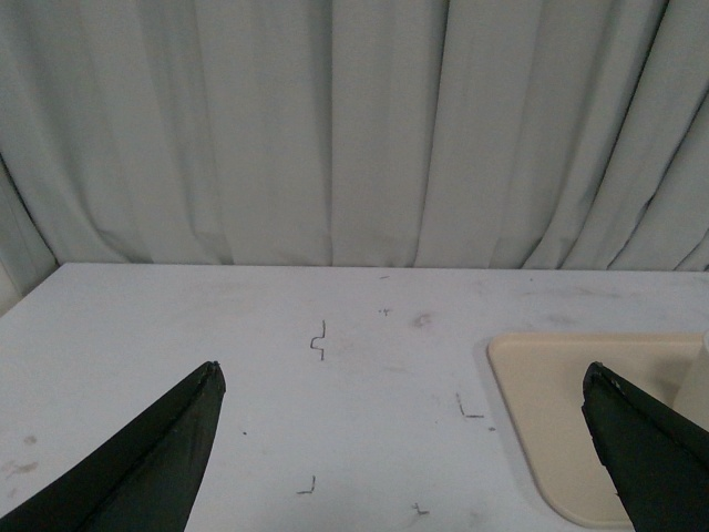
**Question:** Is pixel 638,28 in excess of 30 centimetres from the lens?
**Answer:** Yes

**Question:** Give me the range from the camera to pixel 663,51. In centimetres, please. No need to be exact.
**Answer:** 45

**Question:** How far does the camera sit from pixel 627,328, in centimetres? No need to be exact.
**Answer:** 53

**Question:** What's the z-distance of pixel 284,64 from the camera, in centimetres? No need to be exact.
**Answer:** 46

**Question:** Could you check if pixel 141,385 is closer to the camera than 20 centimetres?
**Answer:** No

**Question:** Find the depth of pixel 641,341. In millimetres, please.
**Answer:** 506

